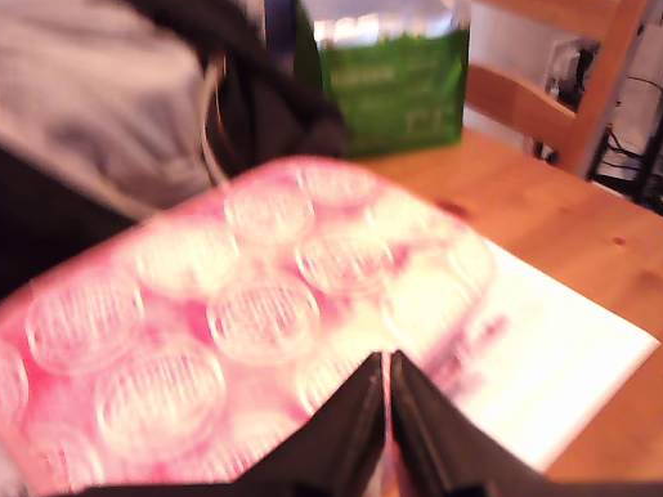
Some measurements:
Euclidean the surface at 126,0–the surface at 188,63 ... 0.109 m
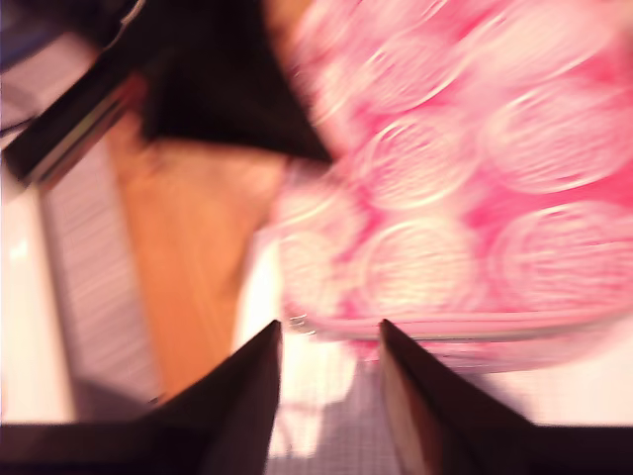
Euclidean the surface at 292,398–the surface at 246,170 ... 0.192 m
